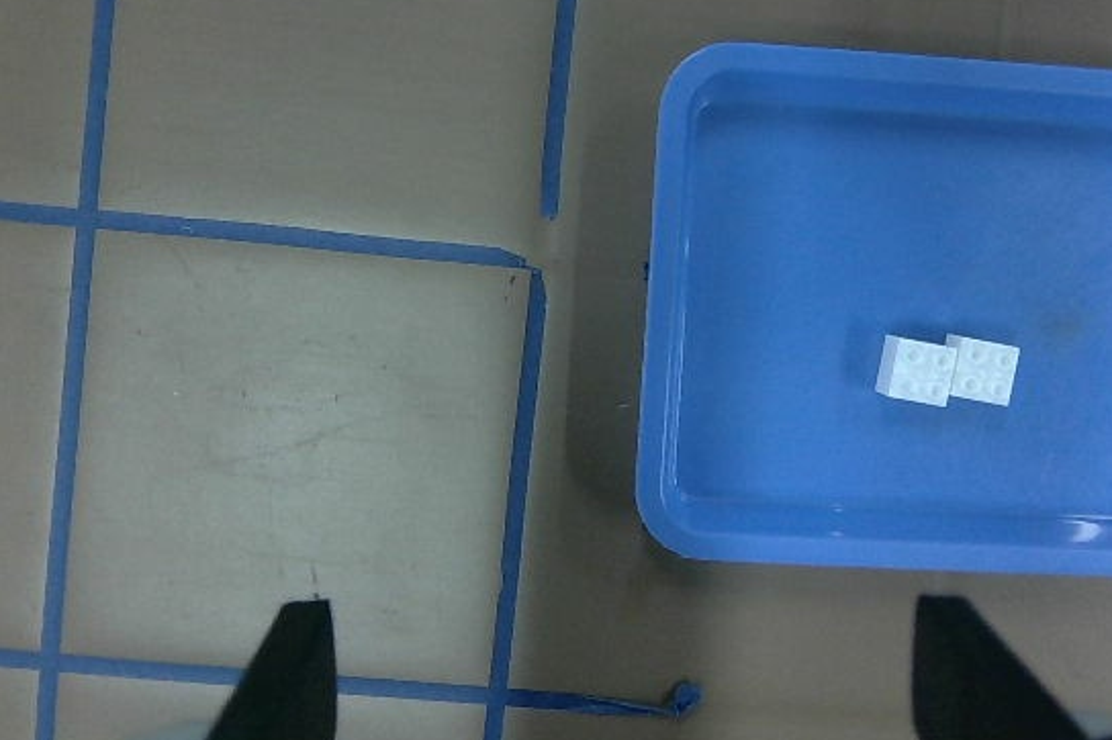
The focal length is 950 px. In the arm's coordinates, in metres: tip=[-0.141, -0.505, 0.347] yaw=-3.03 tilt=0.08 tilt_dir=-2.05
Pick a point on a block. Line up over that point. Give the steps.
Block: pixel (914, 371)
Where the gripper would land: (549, 348)
Gap right in the picture ≈ 0.193 m
Gap up in the picture ≈ -0.013 m
Picture right, in the arm's axes = (cos(yaw), sin(yaw)) = (cos(-3.03), sin(-3.03)) = (-0.994, -0.111)
Picture up, in the arm's axes = (-sin(yaw), cos(yaw)) = (0.111, -0.994)
Move = gap right · picture right + gap up · picture up = 0.193 · (-0.994, -0.111) + (-0.013) · (0.111, -0.994) = (-0.193, -0.009) m
Goal = tip + move = (-0.141, -0.505) + (-0.193, -0.009) = (-0.334, -0.514) m
Distance to move = √((-0.193)² + (-0.009)²) = 0.193 m
Lined up before moving (within 0.02 m)? 0.193 ≥ 0.02, so no
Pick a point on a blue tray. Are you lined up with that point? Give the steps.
Blue tray: pixel (851, 197)
Where the gripper would land: (549, 348)
Gap right in the picture ≈ 0.166 m
Gap up in the picture ≈ 0.081 m
Picture right, in the arm's axes = (cos(yaw), sin(yaw)) = (cos(-3.03), sin(-3.03)) = (-0.994, -0.111)
Picture up, in the arm's axes = (-sin(yaw), cos(yaw)) = (0.111, -0.994)
Move = gap right · picture right + gap up · picture up = 0.166 · (-0.994, -0.111) + 0.081 · (0.111, -0.994) = (-0.156, -0.099) m
Goal = tip + move = (-0.141, -0.505) + (-0.156, -0.099) = (-0.297, -0.604) m
Distance to move = √((-0.156)² + (-0.099)²) = 0.185 m
Lined up (within 0.02 m)? 0.185 ≥ 0.02, so no
